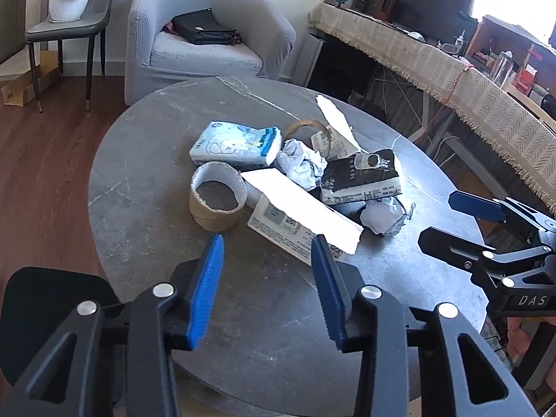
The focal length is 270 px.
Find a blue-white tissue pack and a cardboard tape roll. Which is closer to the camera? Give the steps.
Blue-white tissue pack: at (238, 146), depth ≈ 23.1 cm
Cardboard tape roll: at (214, 221), depth ≈ 18.2 cm
Compare the depths: 18.2 < 23.1
Closer: cardboard tape roll
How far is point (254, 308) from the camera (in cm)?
15.1
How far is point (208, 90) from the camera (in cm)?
36.7
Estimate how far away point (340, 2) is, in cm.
145.4
